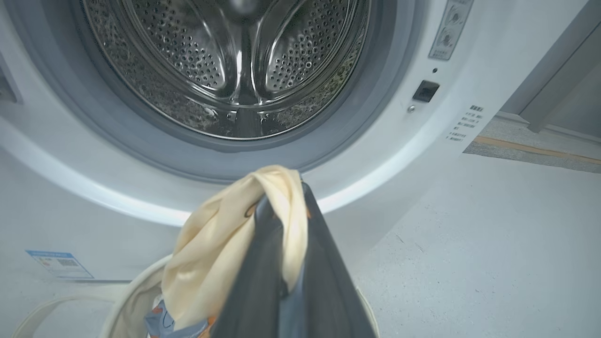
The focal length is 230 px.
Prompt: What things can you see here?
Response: A front-loading washing machine, a cream cloth, a dark gripper, a basket with some fabric in it, and a pale floor.

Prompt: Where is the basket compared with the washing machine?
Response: In front of it

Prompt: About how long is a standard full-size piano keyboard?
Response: A standard 88-key piano keyboard is a little over 1.2 metres long.

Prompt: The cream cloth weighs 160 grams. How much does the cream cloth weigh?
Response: The cream cloth weighs 160 grams.

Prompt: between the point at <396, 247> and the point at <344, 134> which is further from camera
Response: The point at <396, 247>.

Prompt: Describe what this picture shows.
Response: A dark gripper holds a cream cloth above a basket in front of an open front-loading washing machine.

